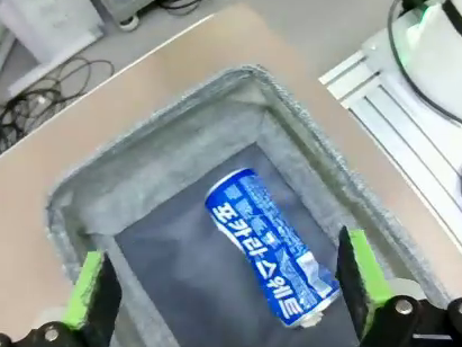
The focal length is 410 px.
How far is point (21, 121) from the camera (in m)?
1.437
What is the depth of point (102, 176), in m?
0.351
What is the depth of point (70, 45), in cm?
146.6
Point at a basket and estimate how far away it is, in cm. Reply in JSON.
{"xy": [172, 119], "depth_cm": 34.4}
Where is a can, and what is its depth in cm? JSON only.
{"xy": [271, 252], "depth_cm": 30.1}
